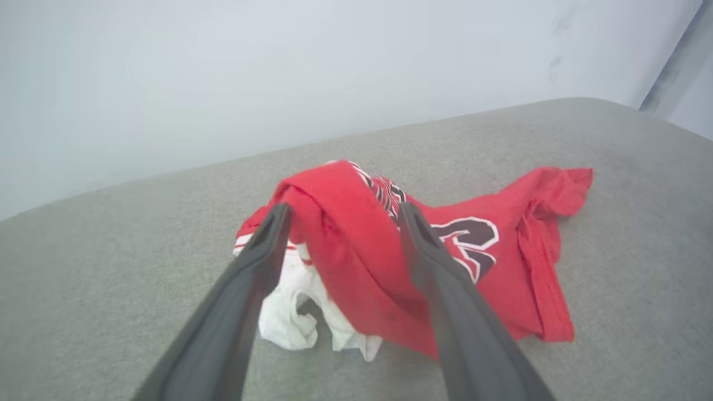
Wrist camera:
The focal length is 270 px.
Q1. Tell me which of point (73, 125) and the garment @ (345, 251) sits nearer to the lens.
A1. the garment @ (345, 251)

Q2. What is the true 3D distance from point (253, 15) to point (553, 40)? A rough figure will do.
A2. 27 in

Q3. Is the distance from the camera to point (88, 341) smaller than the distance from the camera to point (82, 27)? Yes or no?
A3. yes

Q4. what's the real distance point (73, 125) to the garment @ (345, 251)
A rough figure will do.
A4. 24 in

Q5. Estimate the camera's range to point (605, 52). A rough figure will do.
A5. 28 in

